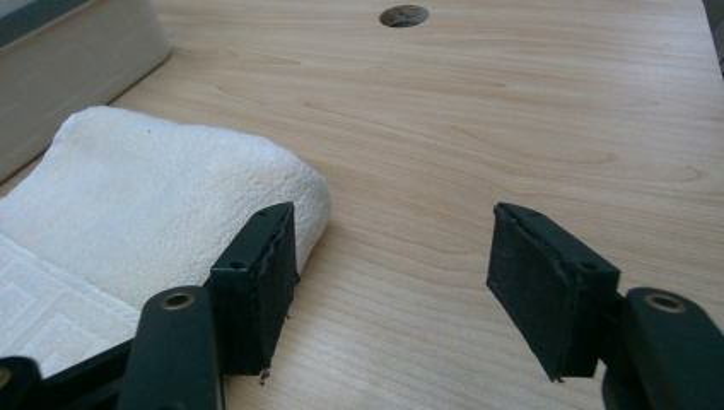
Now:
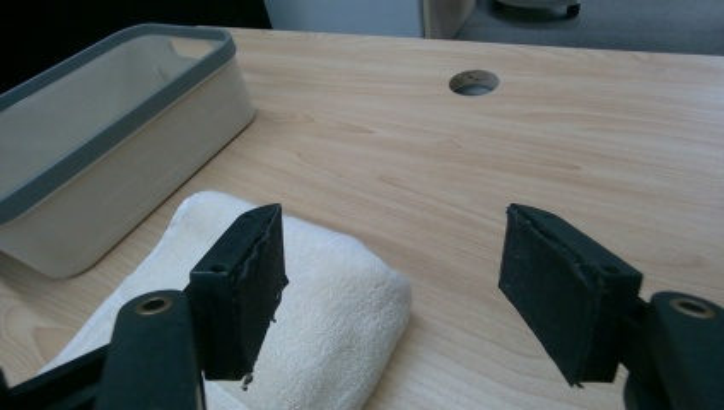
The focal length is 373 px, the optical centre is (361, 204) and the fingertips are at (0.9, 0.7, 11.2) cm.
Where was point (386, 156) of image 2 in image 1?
[312, 84]
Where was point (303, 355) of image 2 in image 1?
[198, 247]
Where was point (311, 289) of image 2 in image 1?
[211, 182]
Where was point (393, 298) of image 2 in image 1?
[306, 191]
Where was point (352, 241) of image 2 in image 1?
[261, 139]
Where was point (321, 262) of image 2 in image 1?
[224, 155]
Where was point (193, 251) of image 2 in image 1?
[83, 168]
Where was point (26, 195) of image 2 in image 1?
out of view
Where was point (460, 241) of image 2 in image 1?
[386, 155]
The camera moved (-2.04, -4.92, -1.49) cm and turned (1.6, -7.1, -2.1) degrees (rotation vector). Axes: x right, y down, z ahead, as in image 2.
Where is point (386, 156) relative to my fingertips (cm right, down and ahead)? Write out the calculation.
Match in image 1: (312, 84)
Lens distortion: small
Corrected for the turn = (312, 84) rotated by (-1.6, 7.1, 2.1) degrees = (363, 95)
Disparity in y = 95 − 156 = -61 px
Pixels from centre = 95 − 204 = -109 px
Depth = (focal length × move down − pixels from centre × move ahead) ÷ disparity = (373 × (-4.92) − (-109) × (-1.49)) ÷ (-61) = (-1835.16 − 162.41) ÷ (-61) = -1997.57 ÷ (-61) = 32.7 cm
Right of the camera = (x − centre x) × depth ÷ focal length = (386 − 361) × 32.7 ÷ 373 = 2.2 cm
Down from the camera = (y − centre y) × depth ÷ focal length = (156 − 204) × 32.7 ÷ 373 = -4.2 cm
Offset = (right, down, depth) − fingertips = (2.2, -4.2, 32.7) − (0.9, 0.7, 11.2) = (1.3, -4.9, 21.5) cm
Would closing now pinch that exact spot? no
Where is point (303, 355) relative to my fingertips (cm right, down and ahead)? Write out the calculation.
Match in image 1: (198, 247)
Lens distortion: small
Corrected for the turn = (198, 247) rotated by (-1.6, 7.1, 2.1) degrees = (248, 251)
Disparity in y = 251 − 355 = -104 px
Pixels from centre = 251 − 204 = 47 px
Depth = (focal length × move down − pixels from centre × move ahead) ÷ disparity = (373 × (-4.92) − 47 × (-1.49)) ÷ (-104) = (-1835.16 − (-70.03)) ÷ (-104) = -1765.13 ÷ (-104) = 17.0 cm
Right of the camera = (x − centre x) × depth ÷ focal length = (303 − 361) × 17.0 ÷ 373 = -2.6 cm
Down from the camera = (y − centre y) × depth ÷ focal length = (355 − 204) × 17.0 ÷ 373 = 6.9 cm
Offset = (right, down, depth) − fingertips = (-2.6, 6.9, 17.0) − (0.9, 0.7, 11.2) = (-3.5, 6.2, 5.8) cm
Would closing now pinch that exact spot? no
